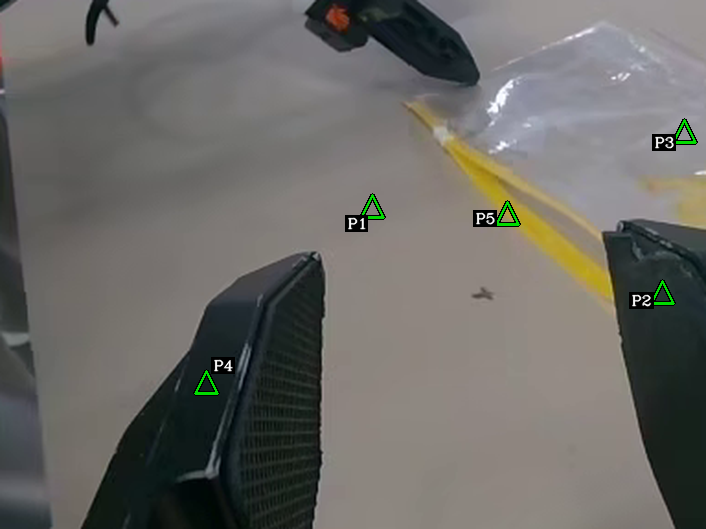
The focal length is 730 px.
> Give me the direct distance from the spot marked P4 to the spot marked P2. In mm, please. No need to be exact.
49 mm
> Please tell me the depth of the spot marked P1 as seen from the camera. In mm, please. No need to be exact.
345 mm
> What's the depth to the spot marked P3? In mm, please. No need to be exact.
350 mm
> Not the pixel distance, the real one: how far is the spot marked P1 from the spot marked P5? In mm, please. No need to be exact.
64 mm
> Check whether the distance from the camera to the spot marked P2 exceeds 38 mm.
yep
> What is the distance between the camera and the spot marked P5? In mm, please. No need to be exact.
330 mm
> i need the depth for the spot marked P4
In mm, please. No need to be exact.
71 mm
